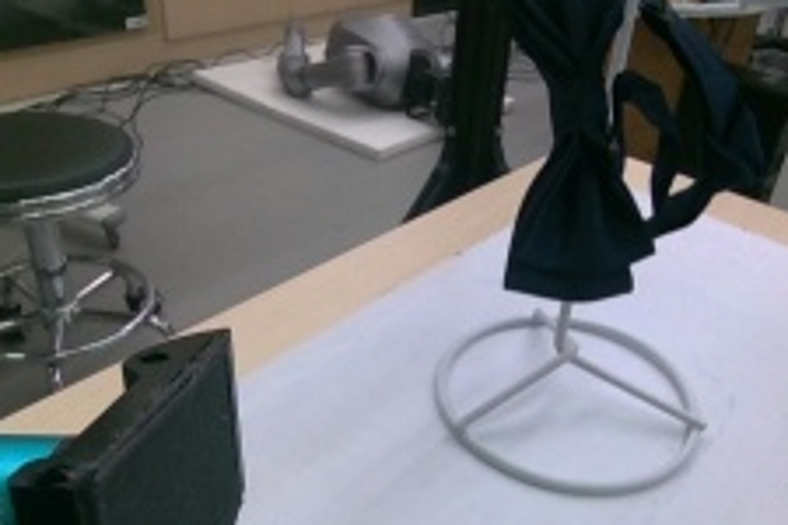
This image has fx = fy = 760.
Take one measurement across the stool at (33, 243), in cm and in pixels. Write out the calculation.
Actual size ≈ 40.7 cm
Edge pixels: (5, 114), (62, 374)
Apparent size = √((62 − 5)² + (374 − 114)²) = 266 px
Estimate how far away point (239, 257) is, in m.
1.701
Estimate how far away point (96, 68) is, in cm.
247.6
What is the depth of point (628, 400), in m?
0.398
